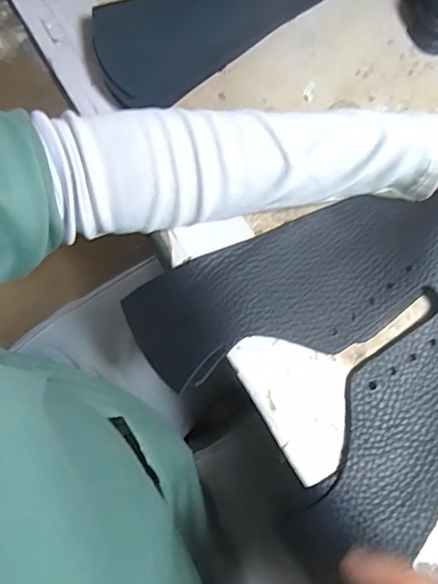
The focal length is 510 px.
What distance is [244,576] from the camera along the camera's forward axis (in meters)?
0.464

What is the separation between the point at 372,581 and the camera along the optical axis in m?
0.173

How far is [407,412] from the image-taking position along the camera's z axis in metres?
0.309

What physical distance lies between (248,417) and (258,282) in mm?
245

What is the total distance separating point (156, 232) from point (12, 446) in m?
0.174

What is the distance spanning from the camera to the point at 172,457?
0.422 m

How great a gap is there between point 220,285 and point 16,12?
0.904ft

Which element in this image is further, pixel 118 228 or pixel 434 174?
pixel 118 228

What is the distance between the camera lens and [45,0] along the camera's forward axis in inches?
15.67

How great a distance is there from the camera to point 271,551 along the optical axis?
46.9cm

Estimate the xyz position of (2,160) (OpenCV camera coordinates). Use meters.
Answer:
(-0.109, -0.067, 0.266)

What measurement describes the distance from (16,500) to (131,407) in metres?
0.228

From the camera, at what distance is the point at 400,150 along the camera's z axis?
0.276 m

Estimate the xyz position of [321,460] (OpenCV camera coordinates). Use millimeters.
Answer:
(64, 103, 310)

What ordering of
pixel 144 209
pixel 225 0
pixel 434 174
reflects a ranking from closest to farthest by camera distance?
pixel 434 174 < pixel 144 209 < pixel 225 0

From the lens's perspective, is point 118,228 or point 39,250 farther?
point 118,228

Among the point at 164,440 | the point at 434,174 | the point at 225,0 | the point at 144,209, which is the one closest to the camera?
the point at 434,174

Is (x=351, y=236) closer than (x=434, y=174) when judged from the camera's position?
No

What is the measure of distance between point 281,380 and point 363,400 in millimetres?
52

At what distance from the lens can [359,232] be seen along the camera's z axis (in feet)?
1.091

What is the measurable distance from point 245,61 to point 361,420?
0.269 meters

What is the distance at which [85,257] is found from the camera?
1073 mm

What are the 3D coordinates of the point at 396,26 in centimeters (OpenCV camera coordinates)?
(13.7, -20.4, 37.6)
